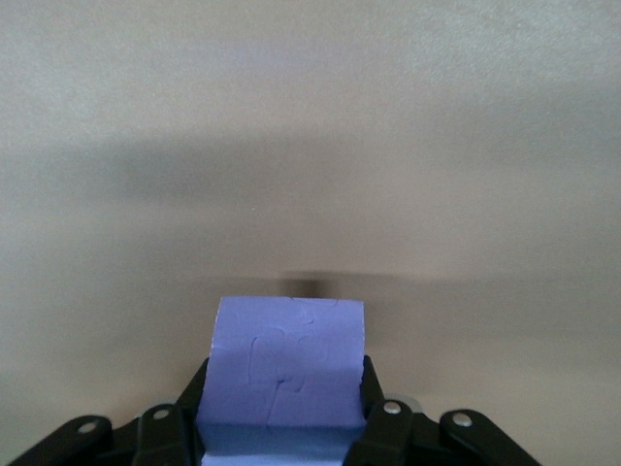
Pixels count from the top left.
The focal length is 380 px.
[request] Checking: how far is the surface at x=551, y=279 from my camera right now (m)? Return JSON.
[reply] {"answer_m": 0.192}
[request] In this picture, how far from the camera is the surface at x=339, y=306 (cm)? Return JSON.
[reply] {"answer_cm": 15.8}
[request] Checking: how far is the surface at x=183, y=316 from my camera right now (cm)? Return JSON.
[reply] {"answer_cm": 21.7}
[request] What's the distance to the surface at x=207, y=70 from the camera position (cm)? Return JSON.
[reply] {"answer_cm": 17.2}
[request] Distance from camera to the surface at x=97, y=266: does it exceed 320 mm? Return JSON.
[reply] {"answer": false}
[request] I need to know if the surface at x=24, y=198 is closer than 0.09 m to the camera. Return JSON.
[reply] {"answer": false}
